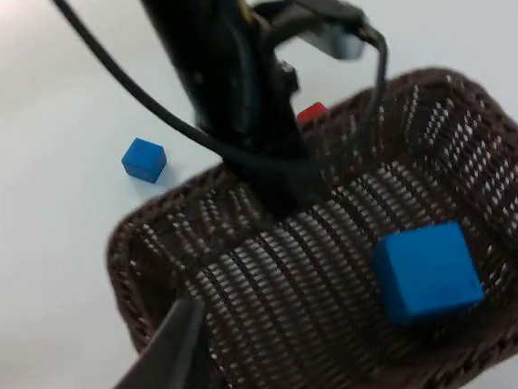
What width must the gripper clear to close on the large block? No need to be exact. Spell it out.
Three inches.
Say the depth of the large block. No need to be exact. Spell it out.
Sixteen inches.
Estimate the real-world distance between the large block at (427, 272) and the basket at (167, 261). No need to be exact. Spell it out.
Eight inches.
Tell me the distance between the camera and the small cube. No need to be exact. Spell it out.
Twenty inches.
